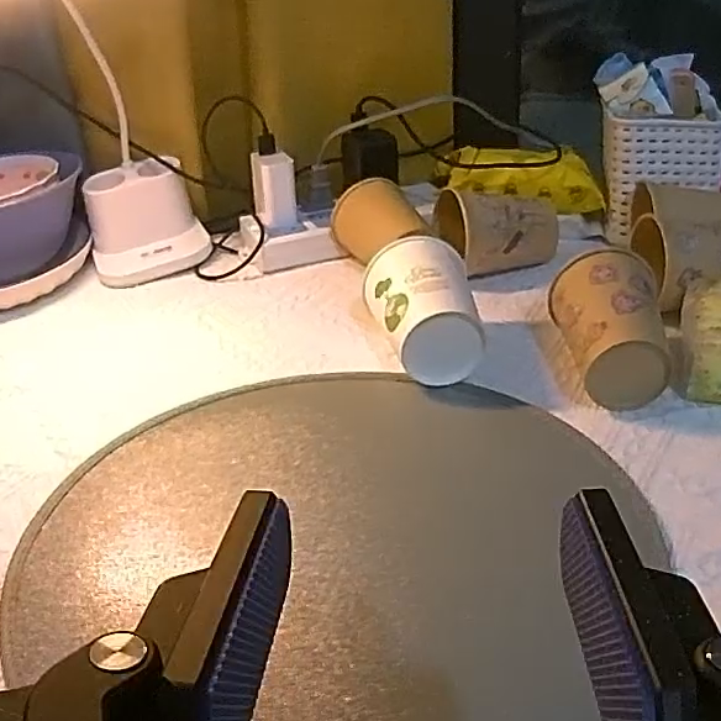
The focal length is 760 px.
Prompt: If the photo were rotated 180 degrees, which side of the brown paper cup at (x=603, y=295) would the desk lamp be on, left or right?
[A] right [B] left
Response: [A] right

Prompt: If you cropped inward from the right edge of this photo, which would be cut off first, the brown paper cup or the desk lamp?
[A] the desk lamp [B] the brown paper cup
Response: [B] the brown paper cup

